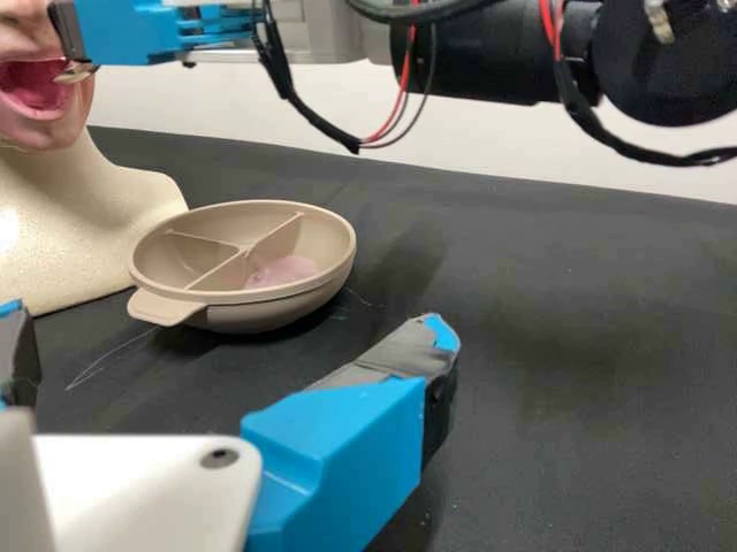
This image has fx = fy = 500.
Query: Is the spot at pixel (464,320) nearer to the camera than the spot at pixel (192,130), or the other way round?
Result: the spot at pixel (464,320)
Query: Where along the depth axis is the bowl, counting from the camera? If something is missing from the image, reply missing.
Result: 340 mm
